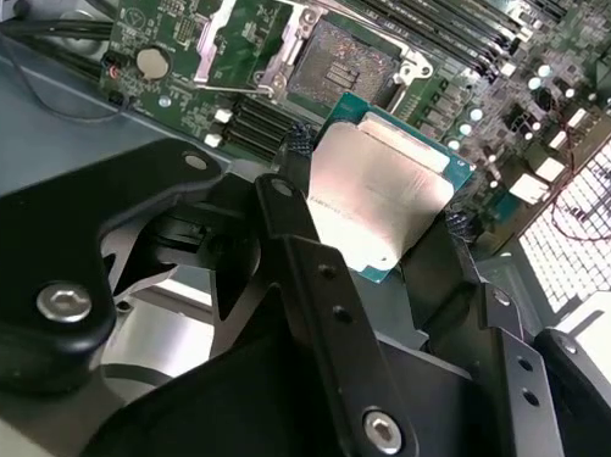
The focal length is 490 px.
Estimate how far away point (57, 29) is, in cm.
31.5
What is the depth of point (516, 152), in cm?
34.9
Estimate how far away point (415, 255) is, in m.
0.154
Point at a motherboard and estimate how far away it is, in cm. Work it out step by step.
Position in the image: (472, 37)
Opposite edges: (101, 79), (595, 79)
Span in the image = 595 - 101 = 494 px
Physical span ~ 32.9 cm
Depth = focal length * physical span / span in the image = 490 * 32.9 / 494 = 32.6 cm
